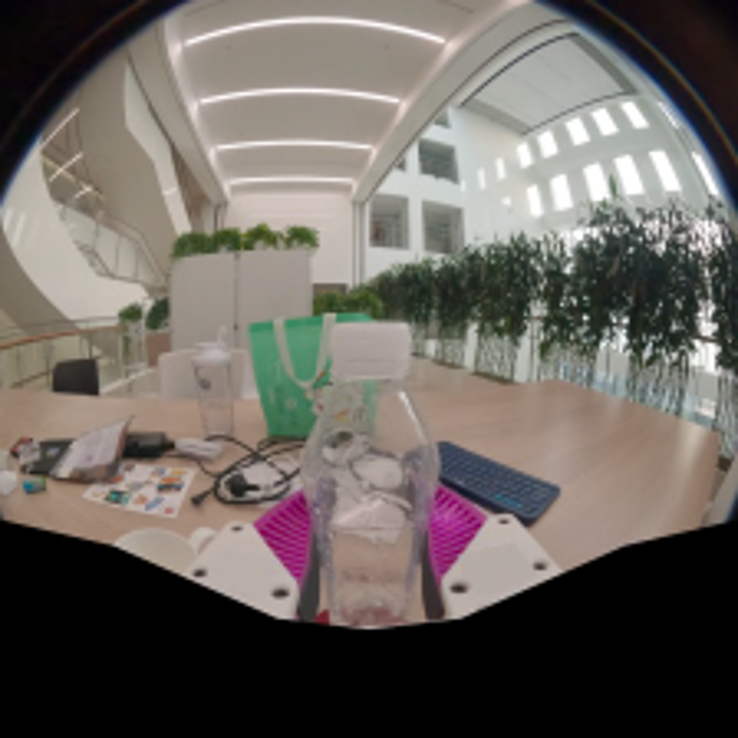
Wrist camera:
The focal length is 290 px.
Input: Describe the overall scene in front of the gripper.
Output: A gripper with magenta ribbed fingers is at a clear bottle with a white cap, above a light wooden table. Various items are spread across the table, including a bag, a keyboard, cables and a sheet of stickers or pictures. Behind it is a bright, modern atrium with plants, a staircase and curved-looking ceiling lights.
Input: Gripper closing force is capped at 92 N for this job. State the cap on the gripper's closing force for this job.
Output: 92 N
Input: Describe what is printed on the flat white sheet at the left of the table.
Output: It has small, colourful pictures scattered over a white background.
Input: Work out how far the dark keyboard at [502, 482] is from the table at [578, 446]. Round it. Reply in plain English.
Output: approx 0.29 meters
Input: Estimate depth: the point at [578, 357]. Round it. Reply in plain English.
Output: 1.99 meters from the camera.
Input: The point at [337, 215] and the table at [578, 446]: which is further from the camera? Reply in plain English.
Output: I think the point at [337, 215].
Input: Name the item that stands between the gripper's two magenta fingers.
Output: A clear bottle with a white cap
